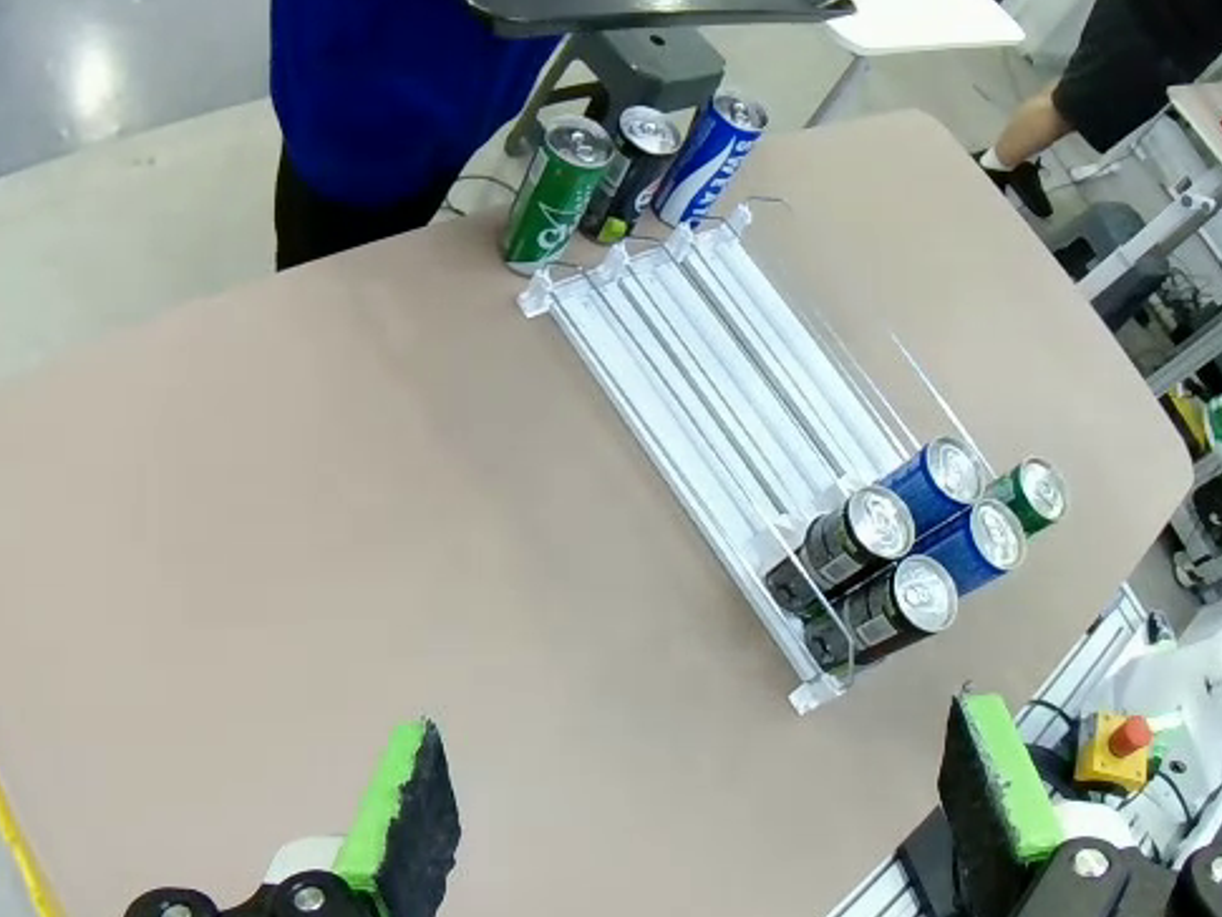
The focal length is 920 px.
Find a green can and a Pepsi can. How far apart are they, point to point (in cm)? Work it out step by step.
Green can: pixel (1036, 489), depth ≈ 62.3 cm
Pepsi can: pixel (936, 482), depth ≈ 58.7 cm
Offset in the image plane ≈ 9.3 cm
Depth offset = 62.3 − 58.7 = 3.6 cm
Distance = √(offset in the image plane² + depth offset²) = √(9.3² + 3.6²) = 10.0 cm
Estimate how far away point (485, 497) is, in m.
0.61
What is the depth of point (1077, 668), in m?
0.97
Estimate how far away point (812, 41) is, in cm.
274.8
